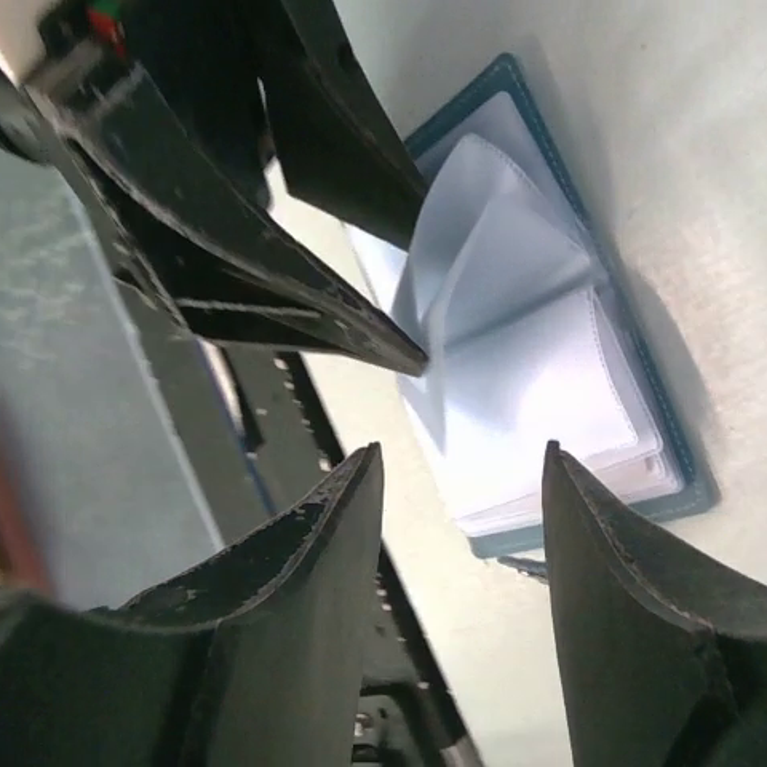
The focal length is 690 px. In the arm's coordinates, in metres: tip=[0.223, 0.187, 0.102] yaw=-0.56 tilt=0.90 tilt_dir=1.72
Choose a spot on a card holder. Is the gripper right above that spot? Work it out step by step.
Card holder: pixel (553, 398)
Where the gripper would land: (624, 388)
Offset right in the picture ≈ -0.025 m
Offset up in the picture ≈ -0.007 m
Picture right, in the arm's axes = (cos(yaw), sin(yaw)) = (cos(-0.56), sin(-0.56)) = (0.847, -0.531)
Picture up, in the arm's axes = (-sin(yaw), cos(yaw)) = (0.531, 0.847)
Move = offset right × picture right + offset up × picture up = -0.025 × (0.847, -0.531) + (-0.007) × (0.531, 0.847) = (-0.025, 0.007) m
New position = tip + move = (0.223, 0.187) + (-0.025, 0.007) = (0.198, 0.194) m
Distance to move = √((-0.025)² + 0.007²) = 0.026 m
Lined up (within 0.02 m)? 0.026 ≥ 0.02, so no
